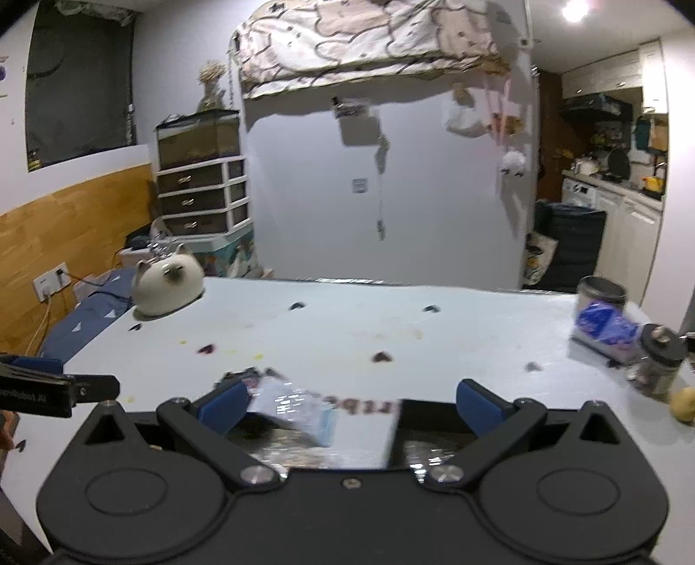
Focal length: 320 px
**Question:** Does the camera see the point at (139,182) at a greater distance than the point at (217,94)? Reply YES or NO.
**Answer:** YES

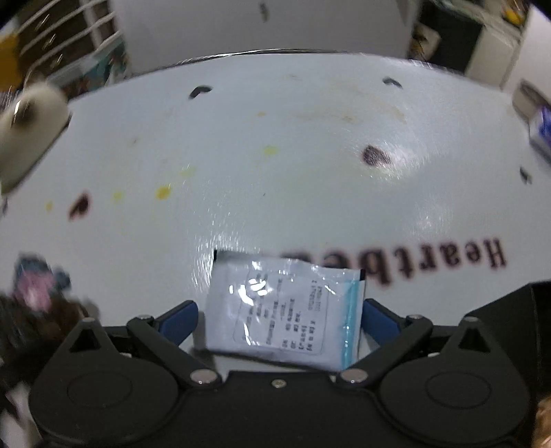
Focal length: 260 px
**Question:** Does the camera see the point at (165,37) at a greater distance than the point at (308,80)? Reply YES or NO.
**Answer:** YES

